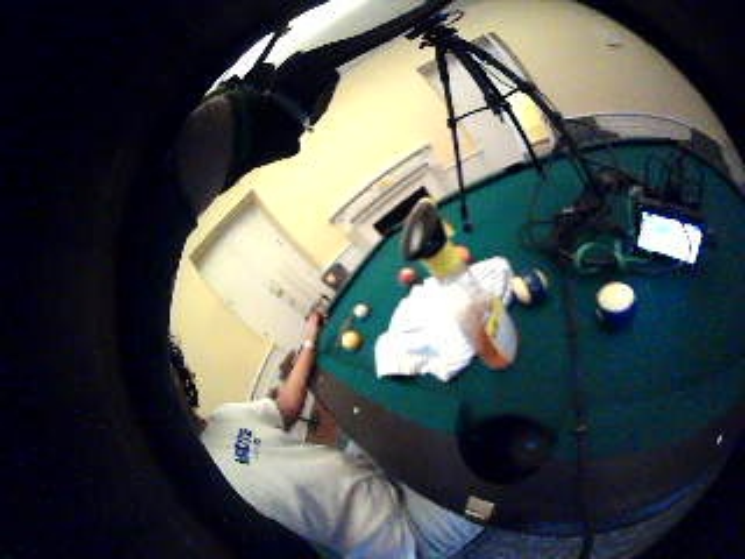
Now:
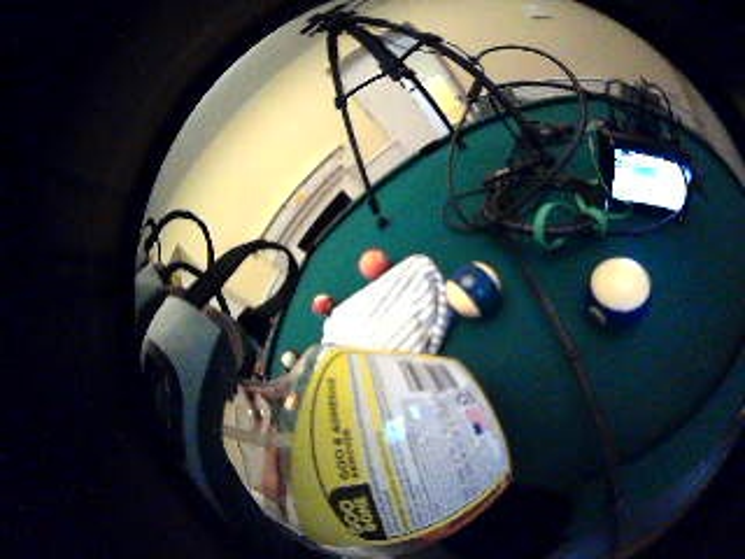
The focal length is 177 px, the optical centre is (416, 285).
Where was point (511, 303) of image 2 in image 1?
[549, 299]
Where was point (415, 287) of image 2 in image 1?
[494, 276]
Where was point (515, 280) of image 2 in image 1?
[556, 286]
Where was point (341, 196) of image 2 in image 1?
[420, 192]
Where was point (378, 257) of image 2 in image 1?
[463, 252]
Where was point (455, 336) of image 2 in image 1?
[510, 313]
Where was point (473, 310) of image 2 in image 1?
[527, 297]
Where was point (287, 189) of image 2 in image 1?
[373, 175]
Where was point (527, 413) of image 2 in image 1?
[544, 363]
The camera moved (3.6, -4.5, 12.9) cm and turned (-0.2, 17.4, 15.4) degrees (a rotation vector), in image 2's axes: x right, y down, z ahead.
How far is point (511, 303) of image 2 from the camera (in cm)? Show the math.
Same point in image 1: (549, 299)
Lens distortion: too large to triangulate
Estimated depth ~ 17.8 cm
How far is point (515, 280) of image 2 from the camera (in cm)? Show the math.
Same point in image 1: (556, 286)
Lens distortion: too large to triangulate
Estimated depth ~ 18.8 cm
